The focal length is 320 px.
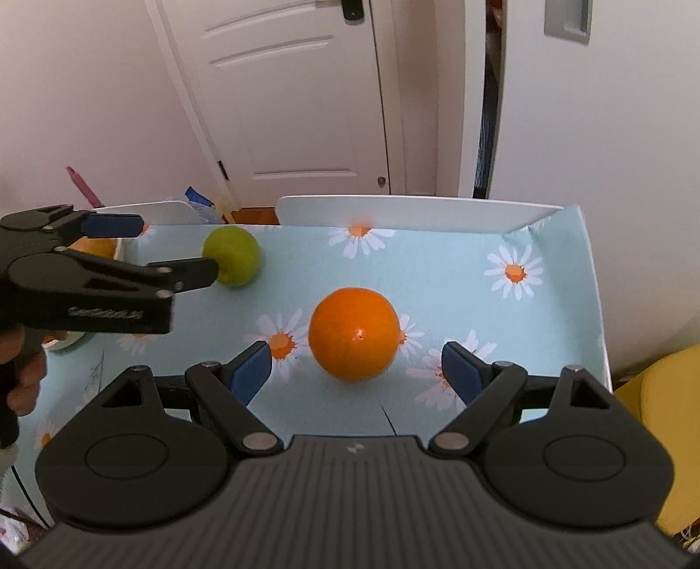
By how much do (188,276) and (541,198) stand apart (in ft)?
1.147

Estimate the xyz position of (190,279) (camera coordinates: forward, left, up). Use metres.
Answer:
(0.169, 0.093, -0.006)

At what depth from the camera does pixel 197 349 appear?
0.818ft

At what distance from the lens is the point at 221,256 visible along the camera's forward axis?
0.834 feet

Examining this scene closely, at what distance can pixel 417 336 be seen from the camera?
23.3 centimetres

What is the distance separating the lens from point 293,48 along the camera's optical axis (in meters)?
0.910

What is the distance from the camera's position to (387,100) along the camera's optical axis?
3.350 feet

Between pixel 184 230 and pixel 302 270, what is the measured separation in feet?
0.565

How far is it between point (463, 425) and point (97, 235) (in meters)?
0.256

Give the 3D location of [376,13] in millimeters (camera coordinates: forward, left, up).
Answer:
(772, -68, 782)

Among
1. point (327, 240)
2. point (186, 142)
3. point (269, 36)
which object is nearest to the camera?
point (327, 240)

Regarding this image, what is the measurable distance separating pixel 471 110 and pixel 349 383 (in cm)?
25.8

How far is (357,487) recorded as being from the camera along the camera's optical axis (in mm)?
45

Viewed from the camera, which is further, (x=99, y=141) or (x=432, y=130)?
(x=432, y=130)

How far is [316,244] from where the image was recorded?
30.1 centimetres

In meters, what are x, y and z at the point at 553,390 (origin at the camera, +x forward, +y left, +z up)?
(0.077, -0.058, -0.035)

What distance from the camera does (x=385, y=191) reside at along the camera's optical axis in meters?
1.362

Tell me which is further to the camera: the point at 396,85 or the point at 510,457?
the point at 396,85

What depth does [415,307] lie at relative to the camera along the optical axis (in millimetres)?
248

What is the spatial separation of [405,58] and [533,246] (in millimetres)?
913

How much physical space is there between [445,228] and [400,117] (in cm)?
93.4

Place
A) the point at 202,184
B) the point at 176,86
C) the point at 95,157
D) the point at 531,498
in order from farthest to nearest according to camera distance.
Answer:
1. the point at 202,184
2. the point at 176,86
3. the point at 95,157
4. the point at 531,498

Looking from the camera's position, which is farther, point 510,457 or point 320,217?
point 320,217
